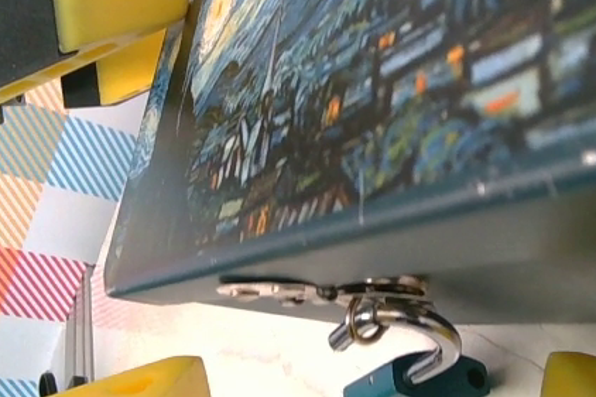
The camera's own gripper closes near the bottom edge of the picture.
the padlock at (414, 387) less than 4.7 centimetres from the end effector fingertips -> Yes.
